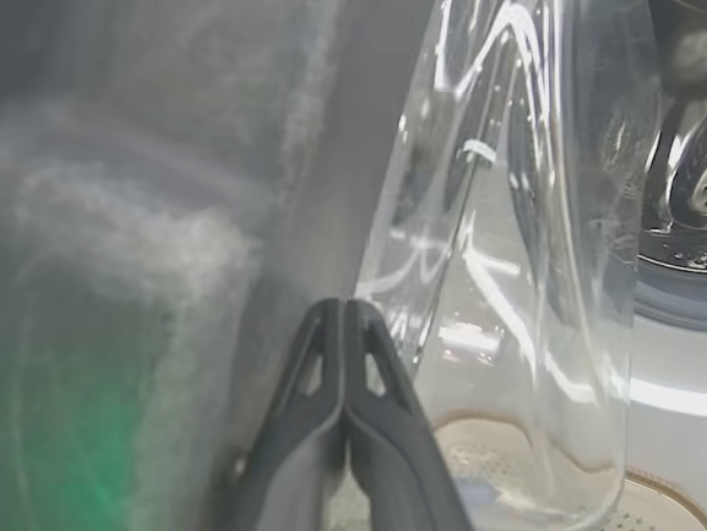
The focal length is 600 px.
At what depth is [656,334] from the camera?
53.9 centimetres

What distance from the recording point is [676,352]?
54.1 cm

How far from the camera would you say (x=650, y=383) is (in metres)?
0.56

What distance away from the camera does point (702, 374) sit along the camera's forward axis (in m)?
0.54
